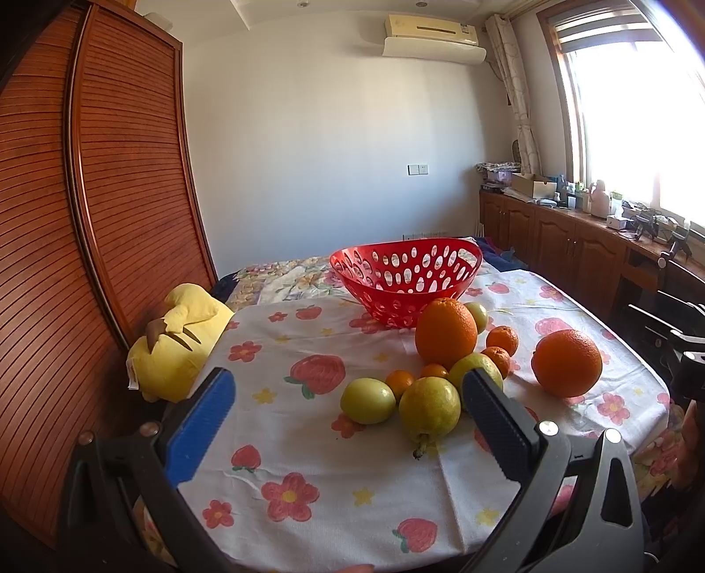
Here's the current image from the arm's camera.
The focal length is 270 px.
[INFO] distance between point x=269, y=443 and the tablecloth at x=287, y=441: 2 cm
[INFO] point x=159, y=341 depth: 50 cm
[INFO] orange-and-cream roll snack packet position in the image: no orange-and-cream roll snack packet in this image
